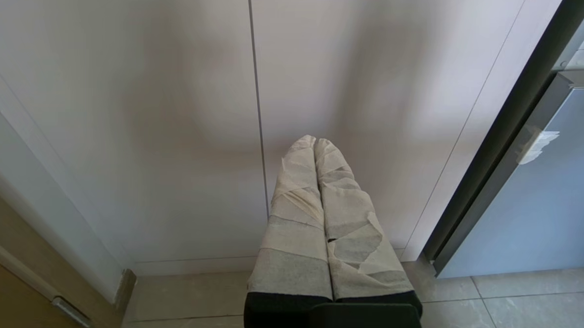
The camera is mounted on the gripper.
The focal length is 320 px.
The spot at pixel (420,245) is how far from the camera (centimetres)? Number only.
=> 110.7
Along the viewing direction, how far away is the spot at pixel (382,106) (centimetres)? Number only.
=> 67.4
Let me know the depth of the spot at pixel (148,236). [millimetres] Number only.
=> 914
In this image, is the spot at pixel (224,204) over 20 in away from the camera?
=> yes
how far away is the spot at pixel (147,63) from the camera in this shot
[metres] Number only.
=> 0.553
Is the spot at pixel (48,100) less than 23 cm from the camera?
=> no
